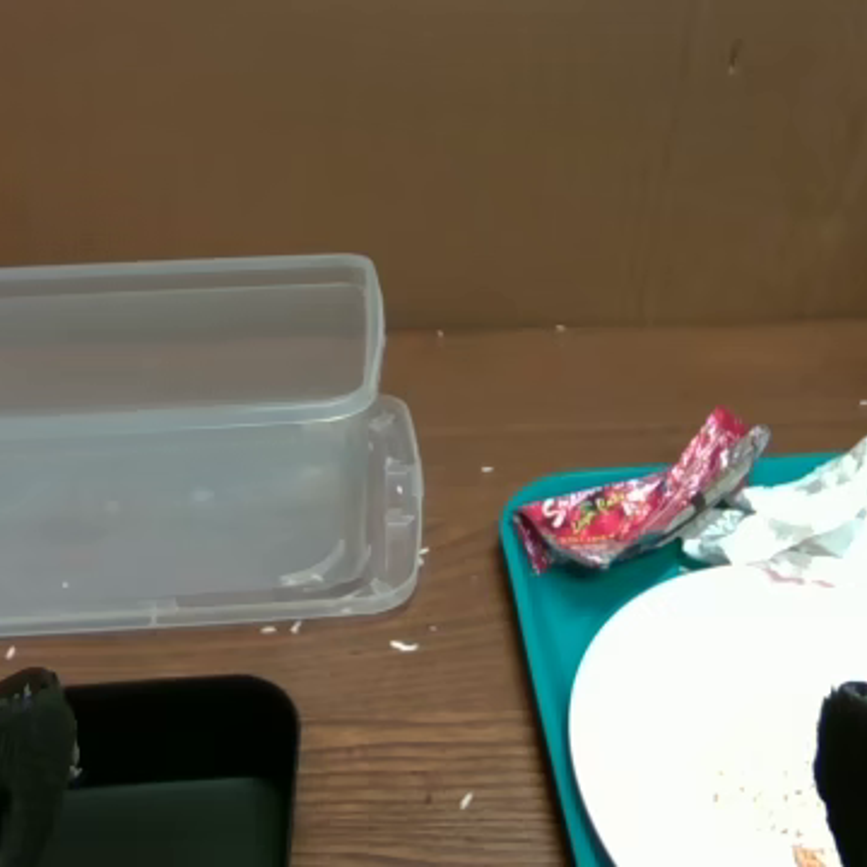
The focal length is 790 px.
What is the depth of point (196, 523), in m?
0.359
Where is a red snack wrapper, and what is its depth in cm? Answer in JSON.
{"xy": [586, 528], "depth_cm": 36.5}
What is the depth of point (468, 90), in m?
0.529
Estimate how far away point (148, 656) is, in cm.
32.6
